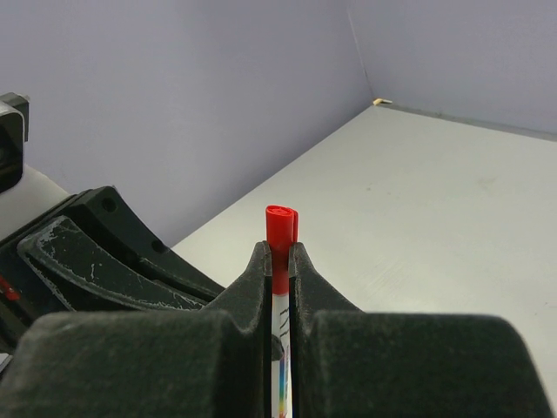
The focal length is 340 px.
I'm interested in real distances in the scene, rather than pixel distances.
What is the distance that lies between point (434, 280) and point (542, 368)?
0.130 m

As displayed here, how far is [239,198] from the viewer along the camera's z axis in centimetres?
77.3

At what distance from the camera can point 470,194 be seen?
1.579 feet

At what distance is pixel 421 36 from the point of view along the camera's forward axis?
2.012 feet

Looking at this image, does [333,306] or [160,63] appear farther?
[160,63]

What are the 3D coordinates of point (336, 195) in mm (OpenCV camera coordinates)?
(92, -32, 604)

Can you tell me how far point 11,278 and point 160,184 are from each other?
1.878 ft

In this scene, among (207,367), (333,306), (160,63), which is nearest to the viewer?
(207,367)

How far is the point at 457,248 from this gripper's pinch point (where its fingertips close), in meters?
0.352

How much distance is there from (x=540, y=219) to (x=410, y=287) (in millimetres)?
177

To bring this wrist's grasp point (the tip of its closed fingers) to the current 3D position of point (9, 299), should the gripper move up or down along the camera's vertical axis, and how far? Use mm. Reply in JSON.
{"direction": "down", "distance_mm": 19}

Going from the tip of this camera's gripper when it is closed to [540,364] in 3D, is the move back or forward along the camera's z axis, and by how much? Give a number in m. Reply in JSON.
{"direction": "forward", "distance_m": 0.153}

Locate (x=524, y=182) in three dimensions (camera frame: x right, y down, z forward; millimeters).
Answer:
(326, -42, 459)

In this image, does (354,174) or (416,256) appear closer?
(416,256)

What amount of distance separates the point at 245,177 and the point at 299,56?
278mm

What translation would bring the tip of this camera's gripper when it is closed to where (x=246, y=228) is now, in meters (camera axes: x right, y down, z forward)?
(-0.069, 0.012, 0.493)

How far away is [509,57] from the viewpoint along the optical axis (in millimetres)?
510

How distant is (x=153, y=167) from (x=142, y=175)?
0.086ft

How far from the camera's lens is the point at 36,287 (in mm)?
140

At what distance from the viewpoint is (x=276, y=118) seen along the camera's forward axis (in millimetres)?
739

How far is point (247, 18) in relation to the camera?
0.631 metres

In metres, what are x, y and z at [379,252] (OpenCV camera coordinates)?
(0.131, 0.054, 0.470)

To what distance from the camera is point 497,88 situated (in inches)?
21.87

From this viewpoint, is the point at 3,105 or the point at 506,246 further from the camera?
the point at 506,246

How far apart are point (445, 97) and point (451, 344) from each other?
72.8cm

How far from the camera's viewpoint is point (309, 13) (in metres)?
0.680

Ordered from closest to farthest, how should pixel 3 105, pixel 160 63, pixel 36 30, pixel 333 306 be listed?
pixel 333 306, pixel 3 105, pixel 36 30, pixel 160 63
